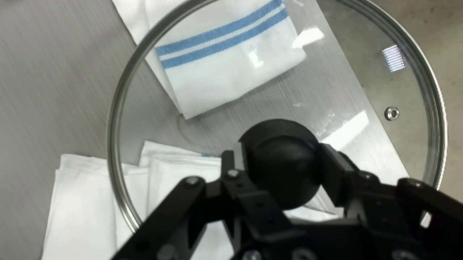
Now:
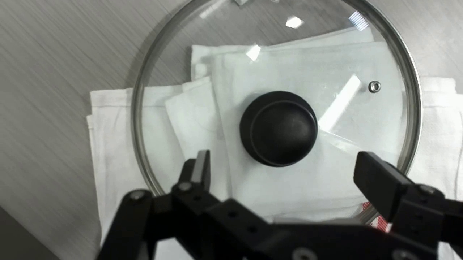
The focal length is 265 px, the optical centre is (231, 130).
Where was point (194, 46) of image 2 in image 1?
[146, 141]
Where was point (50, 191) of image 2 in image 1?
[12, 217]
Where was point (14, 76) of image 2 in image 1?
[11, 126]
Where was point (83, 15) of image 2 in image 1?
[73, 97]
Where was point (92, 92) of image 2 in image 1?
[63, 155]
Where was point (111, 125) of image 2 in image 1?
[71, 182]
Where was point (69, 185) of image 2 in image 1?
[27, 216]
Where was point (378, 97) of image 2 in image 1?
hidden
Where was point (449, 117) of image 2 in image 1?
hidden
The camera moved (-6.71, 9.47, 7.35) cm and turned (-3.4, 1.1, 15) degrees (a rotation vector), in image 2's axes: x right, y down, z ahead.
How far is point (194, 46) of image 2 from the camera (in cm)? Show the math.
Match in image 1: (146, 141)
Lens distortion: small
With the camera's turn undone = (146, 141) rotated by (3.4, -1.1, -15) degrees = (144, 148)
Parallax in y = 148 - 46 = 102 px
Pixels from centre = 148 - 130 = 18 px
Depth = (focal length * move down - pixels from centre * move ahead) / parallax = (265 * 9.47 - 18 * 7.35) / 102 = (2509.55 - 132.3) / 102 = 2377.25 / 102 = 23.3 cm
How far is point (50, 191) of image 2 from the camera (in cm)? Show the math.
Match in image 1: (12, 217)
Lens distortion: small
With the camera's turn undone = (12, 217) rotated by (3.4, -1.1, -15) degrees = (37, 255)
Parallax in y = 255 - 191 = 64 px
Pixels from centre = 255 - 130 = 125 px
Depth = (focal length * move down - pixels from centre * move ahead) / parallax = (265 * 9.47 - 125 * 7.35) / 64 = (2509.55 - 918.75) / 64 = 1590.8 / 64 = 24.9 cm
